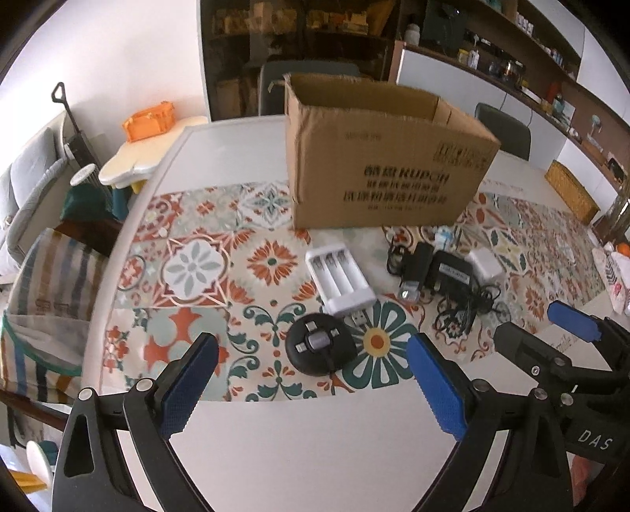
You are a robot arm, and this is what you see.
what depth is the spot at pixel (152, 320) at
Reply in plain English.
Measured from the camera, the spot at pixel (152, 320) is 206 mm away.
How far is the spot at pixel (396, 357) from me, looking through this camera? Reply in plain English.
From the viewpoint of this photo, the spot at pixel (396, 357) is 204 mm away.
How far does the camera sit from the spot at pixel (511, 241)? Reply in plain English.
Measured from the camera, the spot at pixel (511, 241) is 308 mm away.
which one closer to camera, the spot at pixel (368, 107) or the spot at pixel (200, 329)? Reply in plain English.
Of the spot at pixel (368, 107) and the spot at pixel (200, 329), the lower depth value goes to the spot at pixel (200, 329).
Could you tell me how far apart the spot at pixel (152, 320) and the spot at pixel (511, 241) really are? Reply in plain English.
The estimated distance from the spot at pixel (511, 241) to the spot at pixel (152, 320) is 523 mm.
